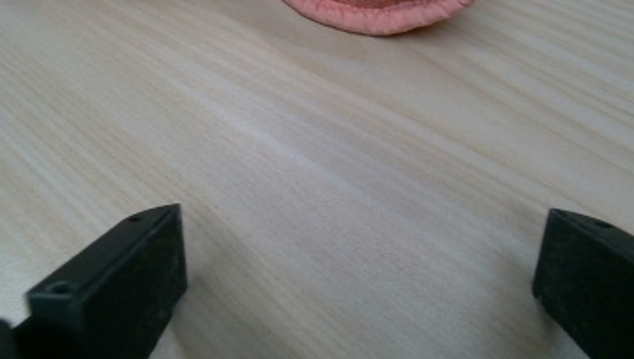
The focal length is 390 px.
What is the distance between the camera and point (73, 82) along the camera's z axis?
133 mm

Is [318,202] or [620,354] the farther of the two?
[318,202]

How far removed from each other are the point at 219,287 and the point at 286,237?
0.02 meters

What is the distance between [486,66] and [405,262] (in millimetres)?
80

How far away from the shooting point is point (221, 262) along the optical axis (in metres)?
0.10

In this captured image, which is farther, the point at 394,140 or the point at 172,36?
the point at 172,36

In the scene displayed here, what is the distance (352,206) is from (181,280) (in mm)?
49

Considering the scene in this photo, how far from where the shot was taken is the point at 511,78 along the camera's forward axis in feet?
0.43

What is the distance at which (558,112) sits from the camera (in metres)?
0.12

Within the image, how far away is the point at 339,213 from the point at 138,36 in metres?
0.10

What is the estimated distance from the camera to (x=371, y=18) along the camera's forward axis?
0.454 ft

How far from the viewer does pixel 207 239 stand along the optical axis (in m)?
0.10

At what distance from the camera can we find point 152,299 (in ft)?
0.23

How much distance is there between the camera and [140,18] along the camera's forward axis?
149 millimetres

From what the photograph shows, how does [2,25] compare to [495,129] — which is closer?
[495,129]

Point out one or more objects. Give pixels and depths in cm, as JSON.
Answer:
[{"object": "pink cuff", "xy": [378, 2], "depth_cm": 13.7}]

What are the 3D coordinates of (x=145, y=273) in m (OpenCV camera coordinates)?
(-0.031, 0.017, 0.069)

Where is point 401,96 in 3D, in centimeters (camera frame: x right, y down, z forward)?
(2.8, -2.8, 12.9)
